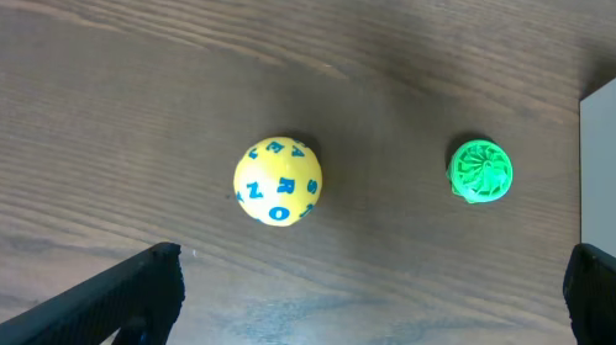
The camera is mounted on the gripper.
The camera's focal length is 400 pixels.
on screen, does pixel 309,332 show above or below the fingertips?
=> Pixel 309,332 appears below the fingertips in the frame.
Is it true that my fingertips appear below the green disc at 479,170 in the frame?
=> Yes.
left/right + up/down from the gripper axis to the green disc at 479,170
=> It's 9.0 centimetres right and 10.5 centimetres down.
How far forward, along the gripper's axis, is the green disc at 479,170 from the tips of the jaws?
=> 20.5 centimetres forward.
